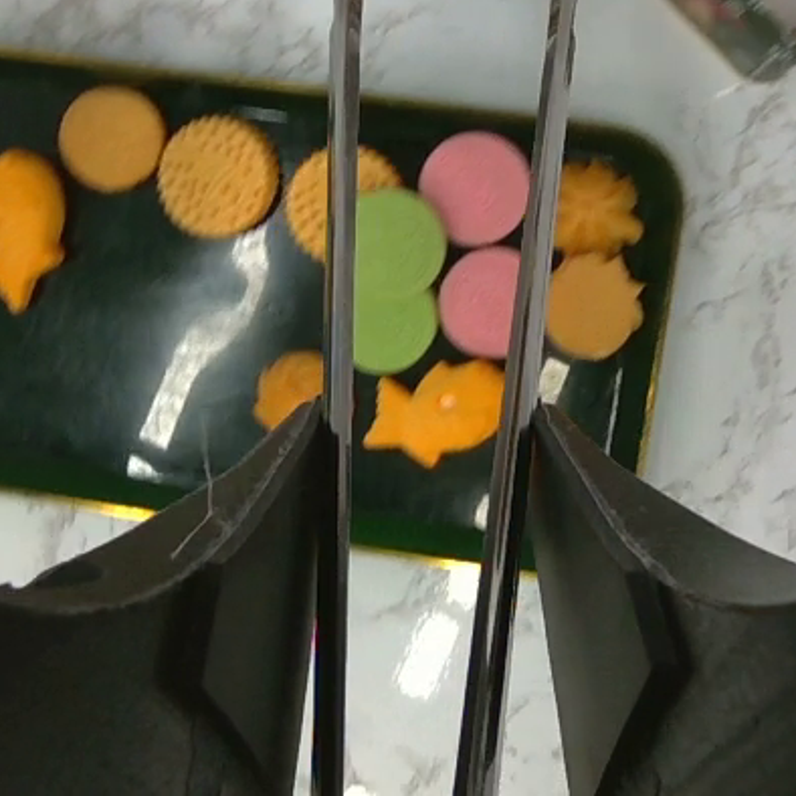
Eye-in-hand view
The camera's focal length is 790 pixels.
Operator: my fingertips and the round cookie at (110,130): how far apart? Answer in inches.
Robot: 9.3 inches
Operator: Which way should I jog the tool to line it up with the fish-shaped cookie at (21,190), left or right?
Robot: Left
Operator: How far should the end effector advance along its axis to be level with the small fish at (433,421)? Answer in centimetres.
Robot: 9.3 centimetres
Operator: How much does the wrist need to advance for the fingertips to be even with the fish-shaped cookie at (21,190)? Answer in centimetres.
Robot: 16.4 centimetres
